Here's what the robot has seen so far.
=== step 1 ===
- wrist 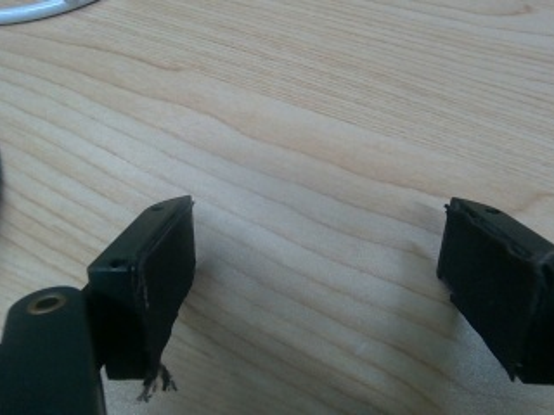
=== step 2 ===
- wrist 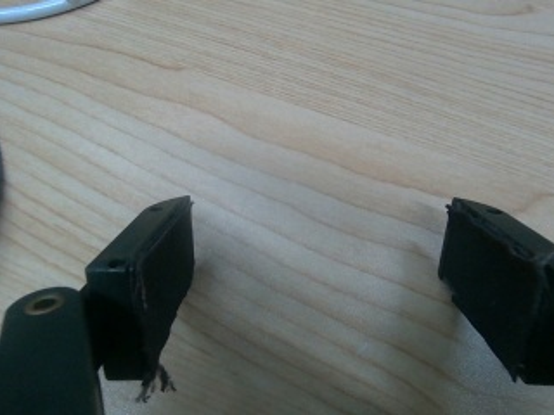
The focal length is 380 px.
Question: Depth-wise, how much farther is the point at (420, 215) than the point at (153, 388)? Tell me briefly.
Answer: About 2.8 cm.

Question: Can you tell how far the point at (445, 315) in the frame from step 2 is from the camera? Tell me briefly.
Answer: 10.1 cm from the camera.

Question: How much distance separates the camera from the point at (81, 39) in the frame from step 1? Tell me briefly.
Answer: 15.6 cm or so.

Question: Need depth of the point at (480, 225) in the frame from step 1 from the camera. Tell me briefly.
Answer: 7.7 cm from the camera.

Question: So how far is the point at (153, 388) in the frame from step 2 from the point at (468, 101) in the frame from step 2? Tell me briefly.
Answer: 13.8 cm or so.

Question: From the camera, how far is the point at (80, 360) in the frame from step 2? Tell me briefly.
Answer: Roughly 4.9 cm from the viewpoint.

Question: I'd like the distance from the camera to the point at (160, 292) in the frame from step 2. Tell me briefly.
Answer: It's about 7.2 cm away.

